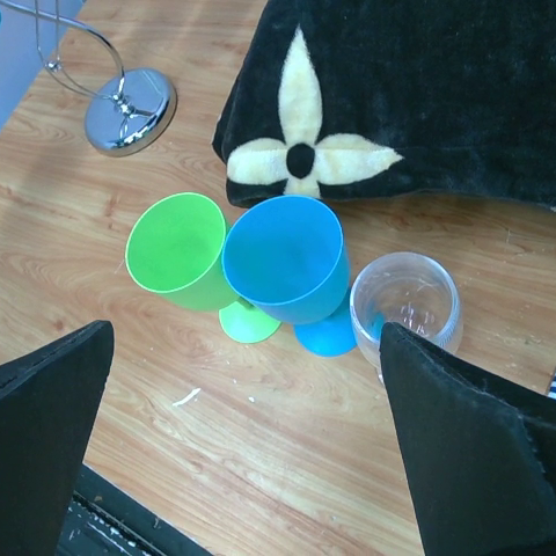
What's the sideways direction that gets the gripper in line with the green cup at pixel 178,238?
Left
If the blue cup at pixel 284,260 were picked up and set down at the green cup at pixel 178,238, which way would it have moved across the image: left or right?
Left
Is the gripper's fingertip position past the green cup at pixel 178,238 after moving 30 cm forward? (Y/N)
Y
